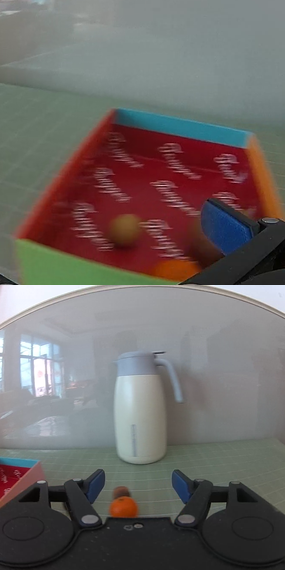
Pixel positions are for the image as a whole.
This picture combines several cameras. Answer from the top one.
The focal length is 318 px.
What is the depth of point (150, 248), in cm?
23.9
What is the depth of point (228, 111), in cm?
54.7
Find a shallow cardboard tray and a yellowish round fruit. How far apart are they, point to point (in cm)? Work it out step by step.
Shallow cardboard tray: at (146, 124), depth ≈ 36.4 cm
Yellowish round fruit: at (124, 228), depth ≈ 23.1 cm
Offset in the image plane ≈ 8.6 cm
Depth offset = 36.4 - 23.1 = 13.3 cm
Straight-line distance = √(offset in the image plane² + depth offset²) = √(8.6² + 13.3²) = 15.8 cm
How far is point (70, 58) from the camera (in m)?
0.60
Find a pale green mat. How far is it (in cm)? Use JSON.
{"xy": [22, 124], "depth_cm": 44.0}
